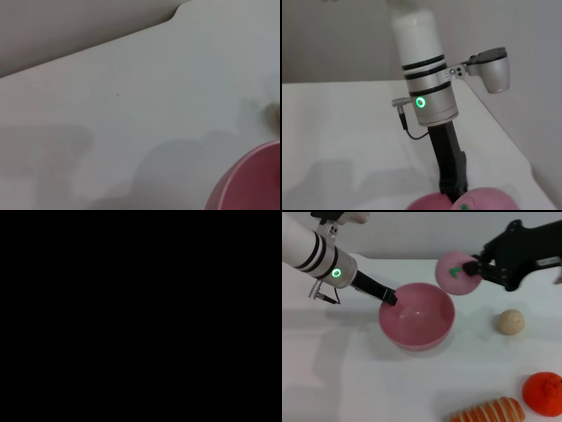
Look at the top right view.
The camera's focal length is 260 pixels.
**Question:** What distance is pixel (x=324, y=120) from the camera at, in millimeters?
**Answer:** 626mm

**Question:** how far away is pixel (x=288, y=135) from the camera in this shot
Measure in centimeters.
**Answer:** 57.4cm

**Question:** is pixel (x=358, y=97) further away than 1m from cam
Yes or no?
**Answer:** No

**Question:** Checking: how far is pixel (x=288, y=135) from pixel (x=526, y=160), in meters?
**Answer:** 0.543m

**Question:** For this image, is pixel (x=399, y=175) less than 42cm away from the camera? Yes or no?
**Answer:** No

